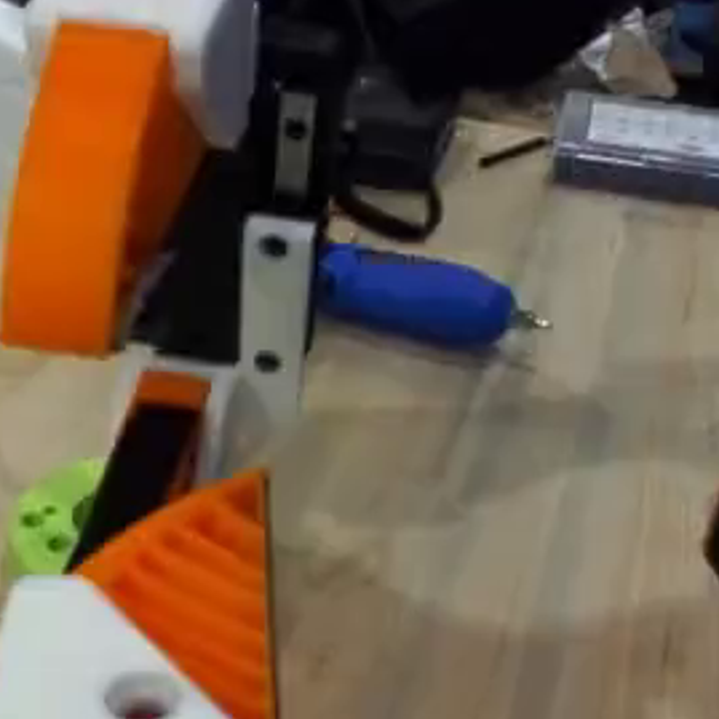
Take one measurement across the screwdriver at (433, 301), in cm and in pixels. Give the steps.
Actual size ~ 4.6 cm
Edges: (425, 340), (443, 262)
Apparent size = sqrt((443 - 425)**2 + (340 - 262)**2) = 80 px
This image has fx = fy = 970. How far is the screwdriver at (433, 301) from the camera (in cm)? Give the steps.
Depth = focal length * actual size / apparent size = 970 * 4.6 / 80 = 55.8 cm
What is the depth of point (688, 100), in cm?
114.1
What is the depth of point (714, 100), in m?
1.14
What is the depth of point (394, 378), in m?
0.54
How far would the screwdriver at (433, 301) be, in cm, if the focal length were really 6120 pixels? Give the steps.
Depth = focal length * actual size / apparent size = 6120 * 4.6 / 80 = 351.9 cm
